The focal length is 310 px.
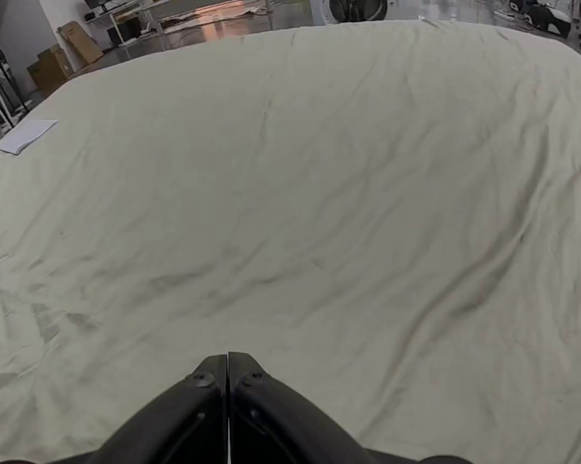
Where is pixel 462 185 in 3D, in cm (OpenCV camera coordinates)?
(19.5, -5.0, 31.6)

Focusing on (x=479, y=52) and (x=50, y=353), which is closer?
(x=50, y=353)

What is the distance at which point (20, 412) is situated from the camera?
0.18 m

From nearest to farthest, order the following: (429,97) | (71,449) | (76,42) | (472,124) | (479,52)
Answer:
(71,449) → (472,124) → (429,97) → (479,52) → (76,42)

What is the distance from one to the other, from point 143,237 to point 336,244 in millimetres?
209

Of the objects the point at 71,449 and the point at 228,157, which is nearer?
the point at 71,449

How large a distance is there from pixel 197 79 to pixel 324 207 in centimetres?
49.7

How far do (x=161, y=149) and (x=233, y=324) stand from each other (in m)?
0.32

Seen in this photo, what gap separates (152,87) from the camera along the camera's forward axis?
641mm

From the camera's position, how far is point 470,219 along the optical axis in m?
0.29

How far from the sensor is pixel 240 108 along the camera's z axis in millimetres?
481

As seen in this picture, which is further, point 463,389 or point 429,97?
point 429,97

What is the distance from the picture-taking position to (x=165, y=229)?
324 millimetres

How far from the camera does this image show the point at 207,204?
0.34 m

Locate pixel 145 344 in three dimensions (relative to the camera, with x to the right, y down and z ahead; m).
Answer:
(-0.123, 0.100, 0.236)

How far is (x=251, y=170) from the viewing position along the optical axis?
0.37 meters

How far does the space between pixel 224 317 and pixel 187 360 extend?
48 millimetres

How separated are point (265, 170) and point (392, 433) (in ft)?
1.00

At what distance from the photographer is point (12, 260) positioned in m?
0.31

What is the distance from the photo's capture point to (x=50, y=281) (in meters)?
0.29

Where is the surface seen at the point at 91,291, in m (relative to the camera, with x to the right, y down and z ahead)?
(-0.207, 0.065, 0.275)

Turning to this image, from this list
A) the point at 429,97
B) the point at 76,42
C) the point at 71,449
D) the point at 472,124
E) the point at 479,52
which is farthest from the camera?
the point at 76,42

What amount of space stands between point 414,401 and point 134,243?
0.31 metres
